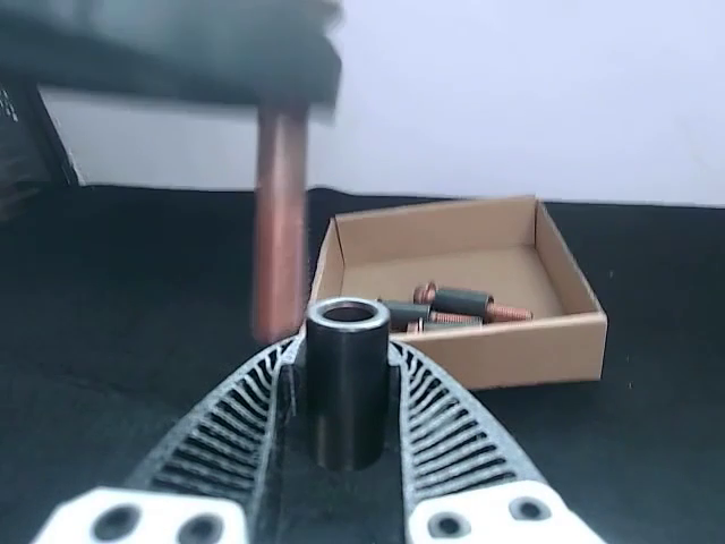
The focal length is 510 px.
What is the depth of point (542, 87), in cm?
41.7
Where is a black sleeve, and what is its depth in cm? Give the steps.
Location: (347, 379)
Edges: (348, 297), (348, 470)
Span in the image = 470 - 297 = 173 px
Real span ≈ 4.1 cm
Depth = focal length · real span / span in the image = 510 · 4.1 / 173 = 12.1 cm
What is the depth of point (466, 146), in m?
0.466
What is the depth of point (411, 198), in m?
0.497
